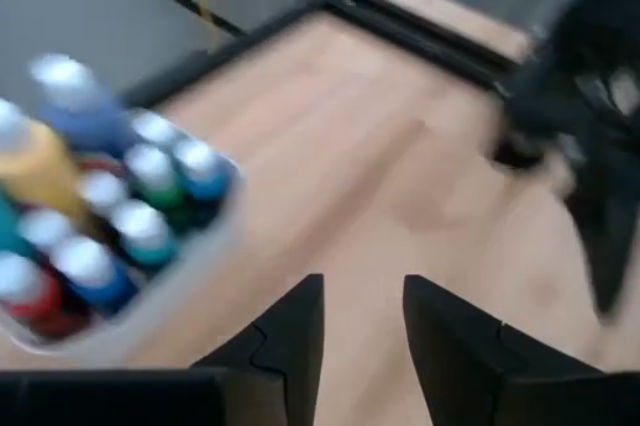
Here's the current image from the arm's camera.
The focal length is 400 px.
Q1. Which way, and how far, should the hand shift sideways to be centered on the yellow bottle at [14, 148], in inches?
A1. It's 8.3 inches left.

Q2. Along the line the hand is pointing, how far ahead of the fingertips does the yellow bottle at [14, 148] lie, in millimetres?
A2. Estimated 154 millimetres.

